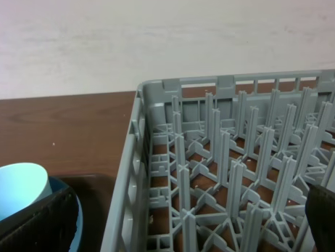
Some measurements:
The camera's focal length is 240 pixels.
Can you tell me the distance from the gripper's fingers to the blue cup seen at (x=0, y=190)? Looks like 23.0 centimetres.
